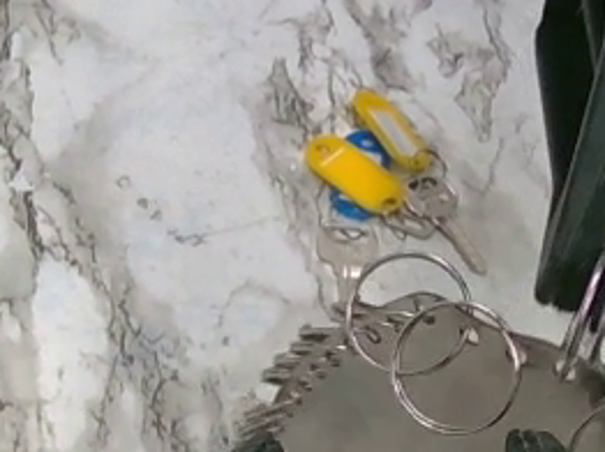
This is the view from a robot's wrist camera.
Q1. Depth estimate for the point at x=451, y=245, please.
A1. 38.3 centimetres.

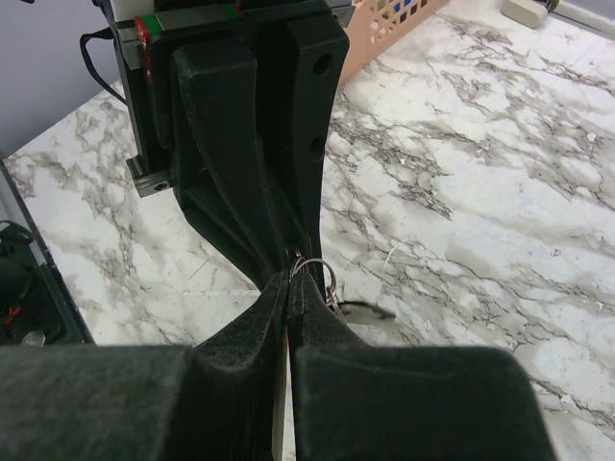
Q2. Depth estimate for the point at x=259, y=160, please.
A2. 13.2 centimetres.

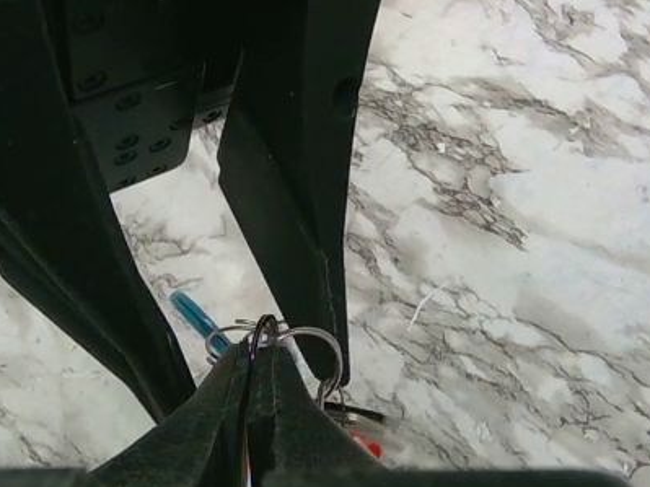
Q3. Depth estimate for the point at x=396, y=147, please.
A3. 45.1 centimetres.

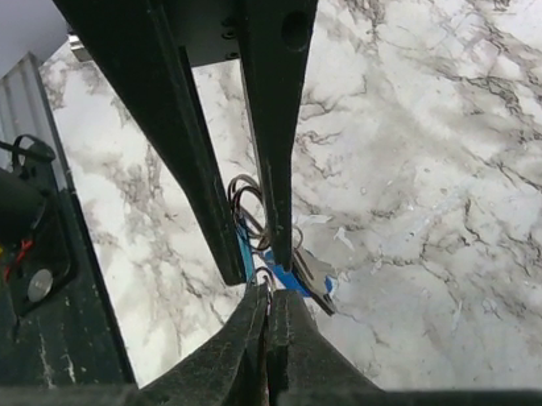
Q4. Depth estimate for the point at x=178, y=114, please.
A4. 13.4 centimetres.

